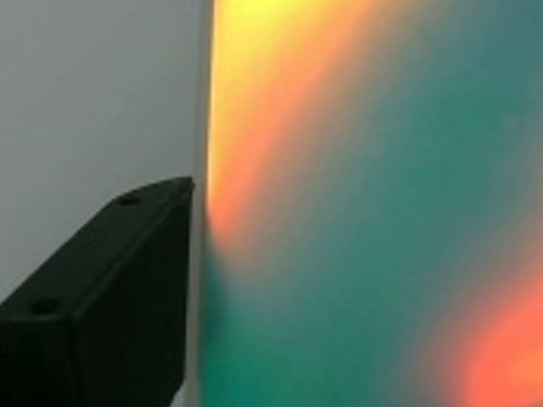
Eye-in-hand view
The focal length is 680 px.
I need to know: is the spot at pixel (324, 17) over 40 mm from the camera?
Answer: yes
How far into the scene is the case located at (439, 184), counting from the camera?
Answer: around 87 mm
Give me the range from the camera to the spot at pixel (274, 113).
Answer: around 93 mm
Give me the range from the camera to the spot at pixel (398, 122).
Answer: around 89 mm
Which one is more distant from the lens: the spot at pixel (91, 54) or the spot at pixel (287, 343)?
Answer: the spot at pixel (91, 54)
